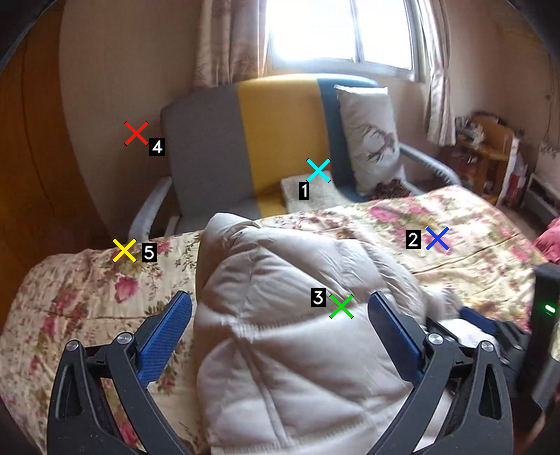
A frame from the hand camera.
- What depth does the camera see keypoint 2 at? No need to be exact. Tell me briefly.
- Looks like 36 cm.
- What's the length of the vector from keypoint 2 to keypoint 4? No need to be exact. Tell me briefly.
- Roughly 145 cm.
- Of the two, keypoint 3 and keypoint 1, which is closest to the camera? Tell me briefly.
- Going with keypoint 3.
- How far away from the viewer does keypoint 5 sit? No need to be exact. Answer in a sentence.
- The depth is 42 cm.
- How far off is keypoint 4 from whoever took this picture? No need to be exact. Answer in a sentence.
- It's 97 cm away.
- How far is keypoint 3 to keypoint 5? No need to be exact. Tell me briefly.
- ~50 cm
